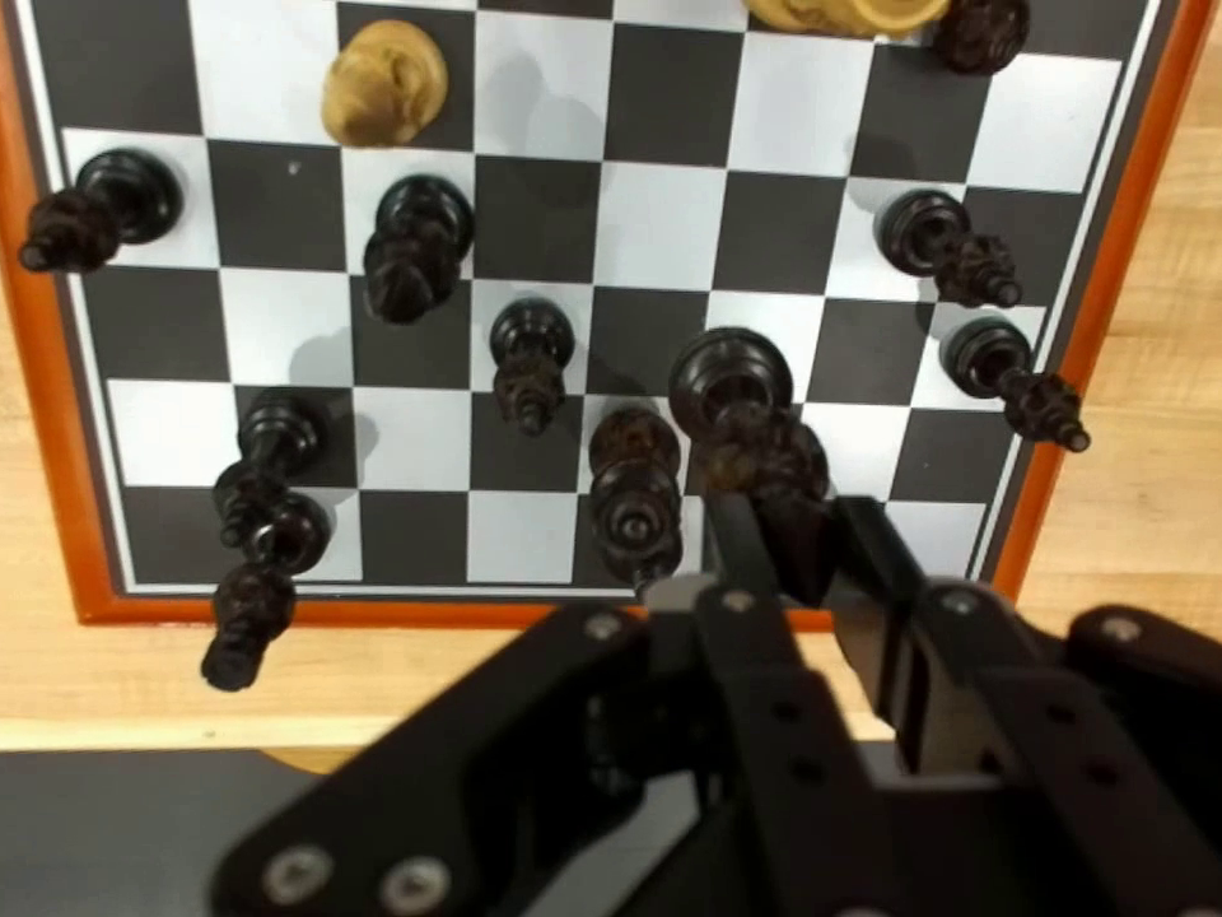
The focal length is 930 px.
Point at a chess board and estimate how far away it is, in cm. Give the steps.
Location: (675, 144)
Opposite edges: (13, 312), (1106, 312)
Span in pixels = 1106 − 13 = 1093 px
Actual span ≈ 37.1 cm
Distance from the camera = focal length × actual span ÷ span in pixels = 930 × 37.1 ÷ 1093 = 31.6 cm
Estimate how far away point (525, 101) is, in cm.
28.0
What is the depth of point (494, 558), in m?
0.356
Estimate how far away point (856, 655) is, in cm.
15.9
